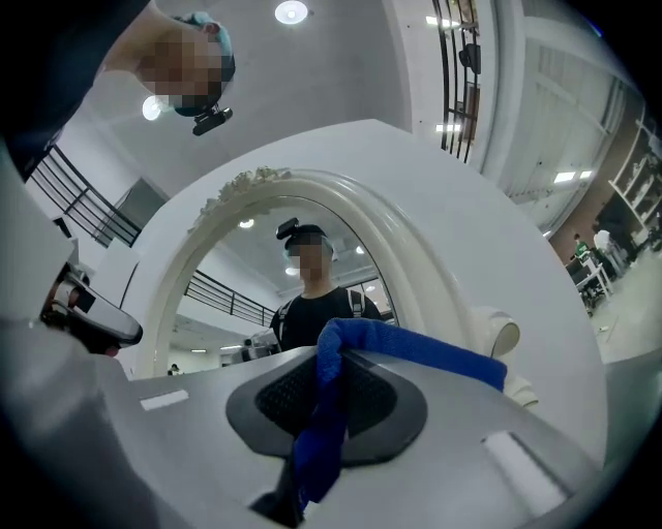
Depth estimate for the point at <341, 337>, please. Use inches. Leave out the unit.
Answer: 4.0
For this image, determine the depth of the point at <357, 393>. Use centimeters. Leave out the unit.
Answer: 7.8
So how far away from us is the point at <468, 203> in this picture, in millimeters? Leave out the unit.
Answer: 167
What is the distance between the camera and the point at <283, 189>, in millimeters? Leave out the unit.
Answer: 274
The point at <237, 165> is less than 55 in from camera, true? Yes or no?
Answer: yes
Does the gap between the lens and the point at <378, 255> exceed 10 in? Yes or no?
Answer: no
